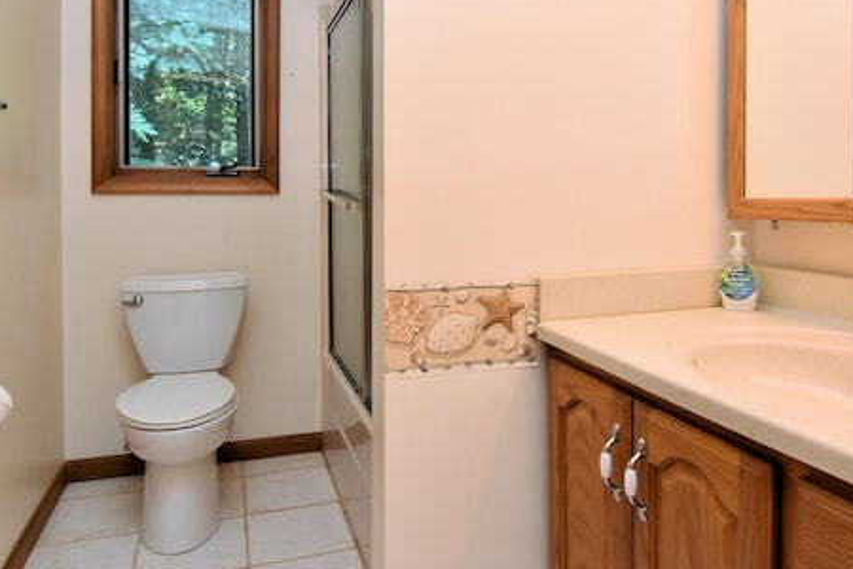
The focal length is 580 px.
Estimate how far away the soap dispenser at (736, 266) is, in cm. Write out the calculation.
Edges: (733, 231), (740, 310)
Real size: about 19.5 cm
Size in pixels = sqrt((740 - 733)^2 + (310 - 231)^2) = 79 px
Depth = focal length * real size / size in pixels = 580 * 19.5 / 79 = 143.2 cm
